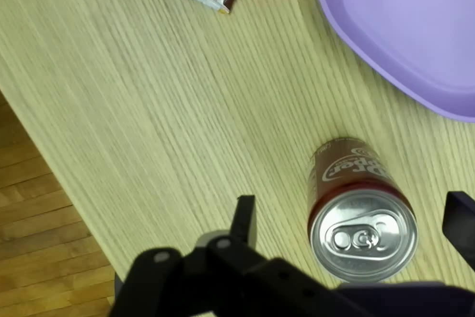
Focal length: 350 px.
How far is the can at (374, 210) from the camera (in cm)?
17.2
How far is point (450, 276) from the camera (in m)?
0.299
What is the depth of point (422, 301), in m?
0.087
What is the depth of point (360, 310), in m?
0.075
